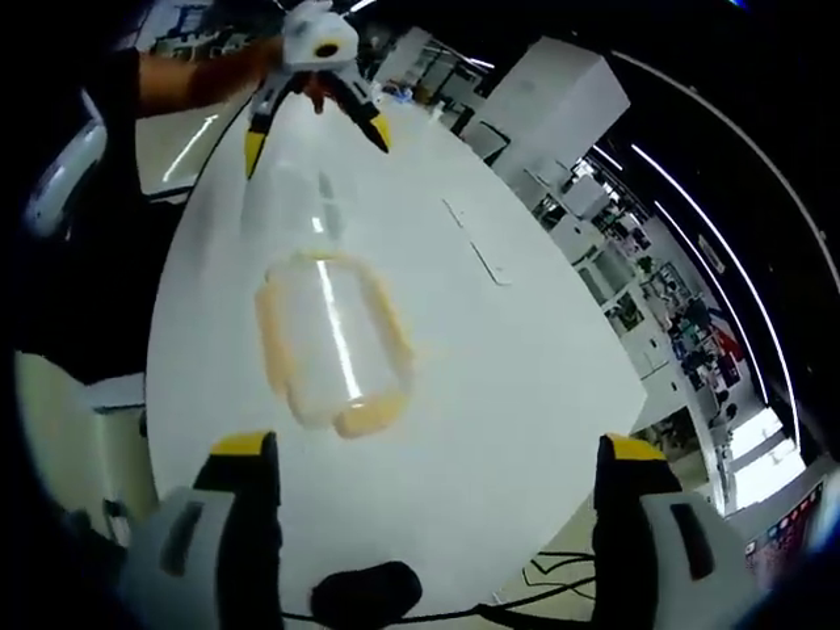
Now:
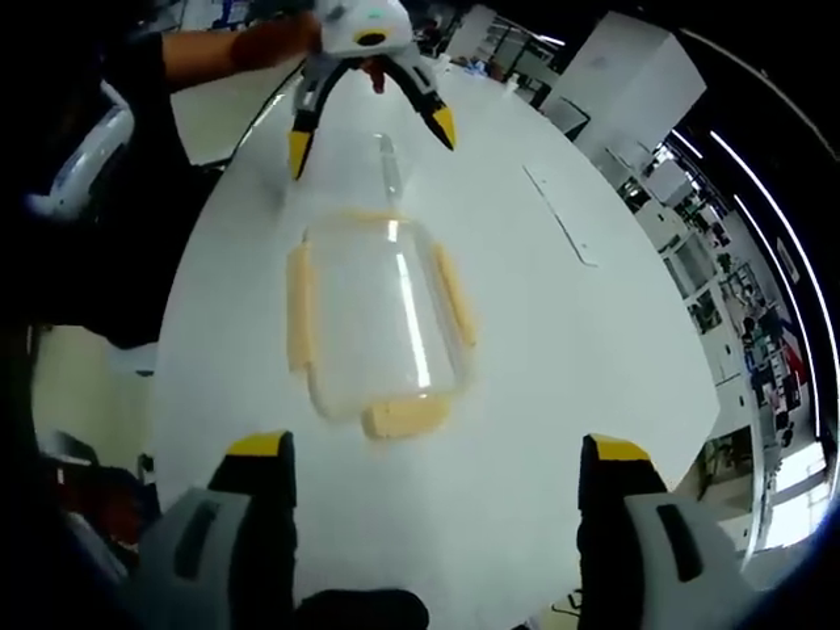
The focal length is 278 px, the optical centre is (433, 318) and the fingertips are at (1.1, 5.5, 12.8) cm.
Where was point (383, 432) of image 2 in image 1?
[351, 432]
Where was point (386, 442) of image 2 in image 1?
[354, 441]
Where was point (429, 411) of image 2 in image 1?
[384, 413]
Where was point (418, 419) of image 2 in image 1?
[377, 420]
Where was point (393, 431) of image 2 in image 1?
[358, 431]
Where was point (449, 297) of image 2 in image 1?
[389, 323]
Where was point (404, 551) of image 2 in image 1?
[381, 533]
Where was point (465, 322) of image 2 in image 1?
[404, 342]
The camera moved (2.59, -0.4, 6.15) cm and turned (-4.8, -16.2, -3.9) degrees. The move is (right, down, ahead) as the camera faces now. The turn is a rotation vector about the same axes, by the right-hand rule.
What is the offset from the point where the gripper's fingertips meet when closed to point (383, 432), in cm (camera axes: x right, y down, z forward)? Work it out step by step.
In image 1: (351, 432)
Lens distortion: too large to triangulate
Depth: about 19.3 cm
Right of the camera: about -3.7 cm
Down from the camera: about 8.5 cm
Offset = (right, down, depth) - fingertips = (-3.7, 8.5, 19.3) - (1.1, 5.5, 12.8) = (-4.8, 3.0, 6.5) cm
Is that point where the fingertips would close? no
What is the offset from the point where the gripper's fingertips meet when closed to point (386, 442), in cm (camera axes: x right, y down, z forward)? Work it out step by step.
In image 1: (354, 441)
Lens distortion: too large to triangulate
Depth: about 19.6 cm
Right of the camera: about -3.6 cm
Down from the camera: about 9.6 cm
Offset = (right, down, depth) - fingertips = (-3.6, 9.6, 19.6) - (1.1, 5.5, 12.8) = (-4.7, 4.1, 6.8) cm
Is that point where the fingertips would close? no
